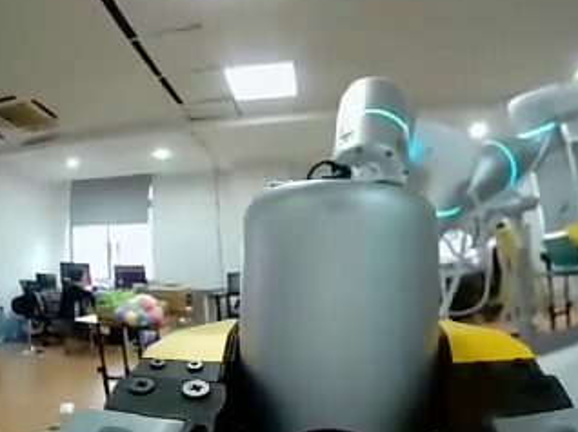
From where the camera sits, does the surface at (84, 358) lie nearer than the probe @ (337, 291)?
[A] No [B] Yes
[A] No
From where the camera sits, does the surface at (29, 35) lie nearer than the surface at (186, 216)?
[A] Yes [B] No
[A] Yes
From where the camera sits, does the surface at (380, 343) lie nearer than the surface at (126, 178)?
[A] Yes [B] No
[A] Yes
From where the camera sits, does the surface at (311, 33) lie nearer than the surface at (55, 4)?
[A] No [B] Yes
[A] No
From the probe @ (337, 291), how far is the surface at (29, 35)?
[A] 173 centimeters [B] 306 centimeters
[B] 306 centimeters
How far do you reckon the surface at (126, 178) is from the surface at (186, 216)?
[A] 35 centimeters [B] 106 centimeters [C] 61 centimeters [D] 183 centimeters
[B] 106 centimeters
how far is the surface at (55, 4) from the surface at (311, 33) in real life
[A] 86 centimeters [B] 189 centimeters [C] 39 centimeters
[B] 189 centimeters
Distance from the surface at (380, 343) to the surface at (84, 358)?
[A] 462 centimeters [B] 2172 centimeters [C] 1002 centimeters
[A] 462 centimeters
